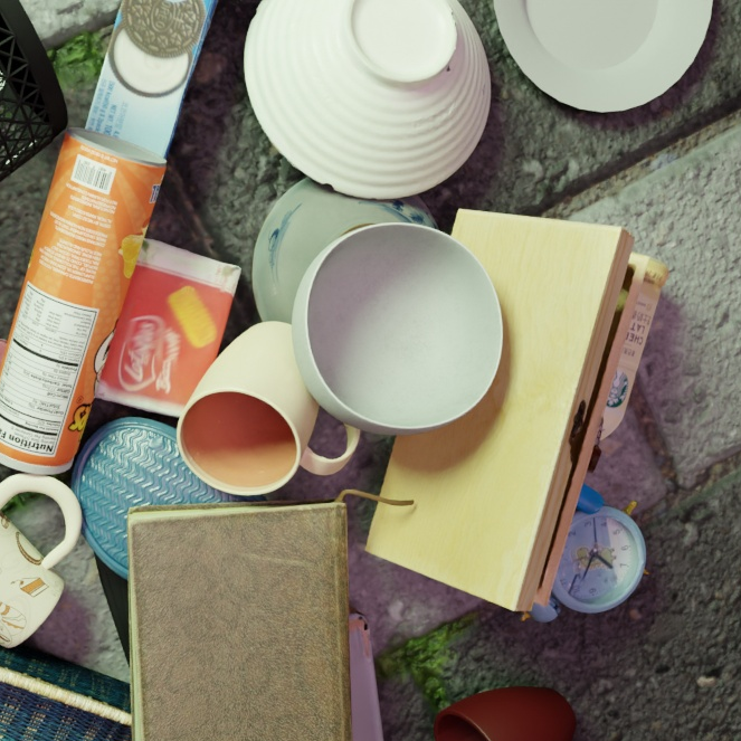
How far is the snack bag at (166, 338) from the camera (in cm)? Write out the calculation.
Opposite edges: (195, 254), (144, 411)
True size ~ 11.3 cm
Size in the image = sqrt((195 - 144)**2 + (411 - 254)**2) = 165 px
Focal length ~ 1030 px
Distance = focal length * true size / size in the image = 1030 * 11.3 / 165 = 70.5 cm
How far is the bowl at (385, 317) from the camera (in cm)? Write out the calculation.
Opposite edges: (291, 329), (504, 329)
True size ~ 13.5 cm
Size in the image = 504 - 291 = 213 px
Distance = focal length * true size / size in the image = 1030 * 13.5 / 213 = 65.3 cm
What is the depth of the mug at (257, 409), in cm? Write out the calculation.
Opposite edges: (241, 333), (334, 473)
True size ~ 11.2 cm
Size in the image = sqrt((334 - 241)**2 + (473 - 333)**2) = 168 px
Distance = focal length * true size / size in the image = 1030 * 11.2 / 168 = 68.7 cm
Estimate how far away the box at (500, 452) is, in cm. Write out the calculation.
Opposite edges: (559, 219), (455, 589)
True size ~ 26.0 cm
Size in the image = sqrt((559 - 455)**2 + (589 - 219)**2) = 384 px
Distance = focal length * true size / size in the image = 1030 * 26.0 / 384 = 69.7 cm
